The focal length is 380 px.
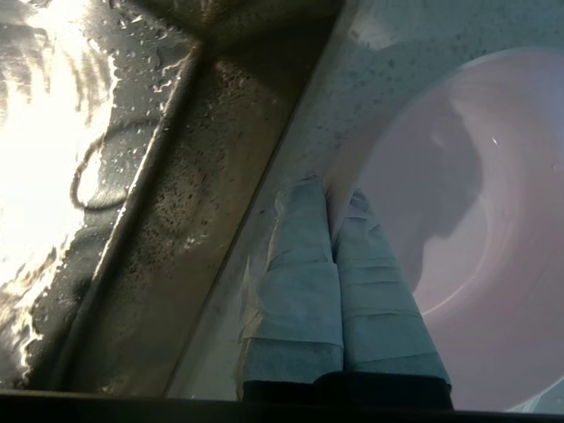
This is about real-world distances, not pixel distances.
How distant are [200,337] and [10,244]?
24.6cm

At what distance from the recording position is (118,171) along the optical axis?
13.36 inches

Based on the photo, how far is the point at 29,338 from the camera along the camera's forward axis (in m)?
0.34

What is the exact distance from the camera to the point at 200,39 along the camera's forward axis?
1.057 feet

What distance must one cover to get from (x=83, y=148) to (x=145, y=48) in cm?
10.1

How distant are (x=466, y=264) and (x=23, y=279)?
13.71 inches

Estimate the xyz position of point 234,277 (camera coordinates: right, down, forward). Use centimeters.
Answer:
(-2.1, 2.8, 16.4)

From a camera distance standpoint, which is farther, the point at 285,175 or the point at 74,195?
the point at 74,195

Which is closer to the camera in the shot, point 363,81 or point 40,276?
point 363,81

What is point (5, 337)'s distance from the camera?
0.33 meters

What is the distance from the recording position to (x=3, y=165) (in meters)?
0.31

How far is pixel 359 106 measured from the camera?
0.530ft

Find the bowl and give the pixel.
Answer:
(504,223)

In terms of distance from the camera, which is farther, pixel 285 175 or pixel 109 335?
pixel 109 335

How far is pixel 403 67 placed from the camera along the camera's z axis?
16.5 centimetres

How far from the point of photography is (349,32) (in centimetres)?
15.4

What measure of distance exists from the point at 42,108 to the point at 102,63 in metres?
0.06

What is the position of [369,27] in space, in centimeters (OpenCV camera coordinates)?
(3.6, -7.7, 15.7)
